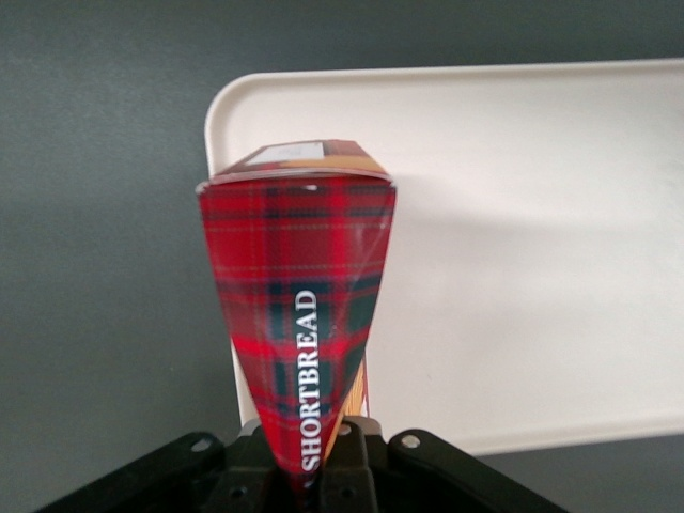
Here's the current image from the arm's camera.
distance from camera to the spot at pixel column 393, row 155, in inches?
10.4 in
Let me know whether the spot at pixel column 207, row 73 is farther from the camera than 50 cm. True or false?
false
